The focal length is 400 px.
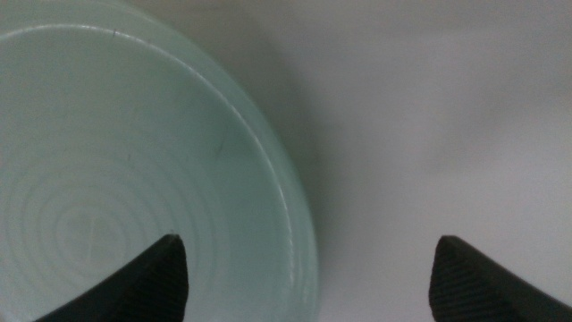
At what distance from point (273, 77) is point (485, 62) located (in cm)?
7.7

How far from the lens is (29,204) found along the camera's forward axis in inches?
7.06

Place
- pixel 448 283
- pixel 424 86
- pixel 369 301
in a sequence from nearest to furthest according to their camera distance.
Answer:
pixel 448 283 → pixel 424 86 → pixel 369 301

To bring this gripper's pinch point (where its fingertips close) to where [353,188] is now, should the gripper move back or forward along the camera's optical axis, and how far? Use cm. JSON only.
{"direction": "forward", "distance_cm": 4.3}

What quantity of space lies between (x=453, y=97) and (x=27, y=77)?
0.550 feet

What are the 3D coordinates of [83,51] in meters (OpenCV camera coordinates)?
(-0.079, -0.043, 0.159)

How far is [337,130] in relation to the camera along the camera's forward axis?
0.514 ft

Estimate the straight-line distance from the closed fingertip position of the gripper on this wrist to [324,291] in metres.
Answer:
0.062

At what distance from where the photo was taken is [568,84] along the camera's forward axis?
0.143 m

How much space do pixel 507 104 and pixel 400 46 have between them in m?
0.044

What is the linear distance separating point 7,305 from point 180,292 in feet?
0.442

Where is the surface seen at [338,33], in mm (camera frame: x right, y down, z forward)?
(19, -46, 148)

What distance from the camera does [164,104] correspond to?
0.161 m

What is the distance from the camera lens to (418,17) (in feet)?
0.472

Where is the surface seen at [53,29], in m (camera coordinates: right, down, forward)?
(-0.091, -0.051, 0.159)

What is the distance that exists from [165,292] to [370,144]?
3.61 inches

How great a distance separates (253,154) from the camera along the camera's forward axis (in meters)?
0.162

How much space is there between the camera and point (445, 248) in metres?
0.110

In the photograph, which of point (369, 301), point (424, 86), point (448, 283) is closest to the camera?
point (448, 283)

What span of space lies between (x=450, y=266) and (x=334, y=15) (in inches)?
3.68

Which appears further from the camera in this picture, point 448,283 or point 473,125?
point 473,125

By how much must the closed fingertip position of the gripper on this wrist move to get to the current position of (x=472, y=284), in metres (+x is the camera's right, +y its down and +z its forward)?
(0.037, -0.002, -0.023)

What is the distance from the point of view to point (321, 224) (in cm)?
16.7

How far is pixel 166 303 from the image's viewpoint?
4.09 inches

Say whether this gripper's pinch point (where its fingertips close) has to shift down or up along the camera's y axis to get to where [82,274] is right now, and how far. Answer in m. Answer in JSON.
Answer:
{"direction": "down", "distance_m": 0.020}

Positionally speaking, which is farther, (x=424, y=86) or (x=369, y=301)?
(x=369, y=301)

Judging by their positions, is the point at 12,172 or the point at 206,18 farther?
the point at 12,172
